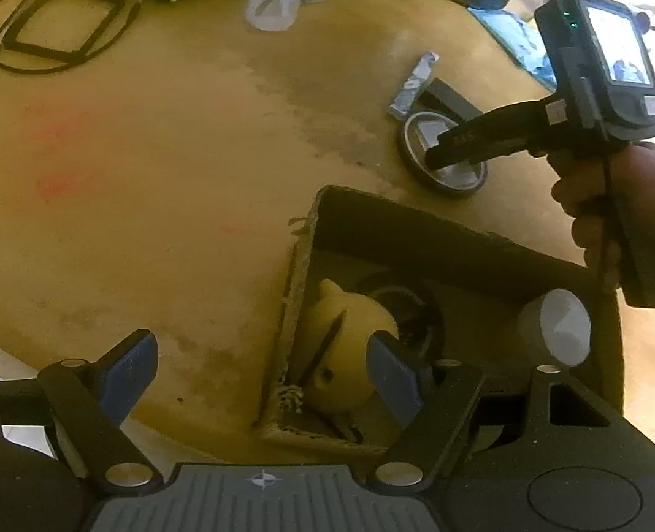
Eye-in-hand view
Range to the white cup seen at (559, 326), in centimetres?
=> 26.9 centimetres.
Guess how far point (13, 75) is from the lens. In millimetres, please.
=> 285 millimetres.
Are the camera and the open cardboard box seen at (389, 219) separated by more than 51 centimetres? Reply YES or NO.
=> NO.
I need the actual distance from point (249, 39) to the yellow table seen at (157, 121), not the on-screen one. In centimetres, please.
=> 13.0 centimetres.
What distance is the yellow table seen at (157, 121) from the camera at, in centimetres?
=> 31.1 centimetres.
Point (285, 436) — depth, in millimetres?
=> 200 millimetres.
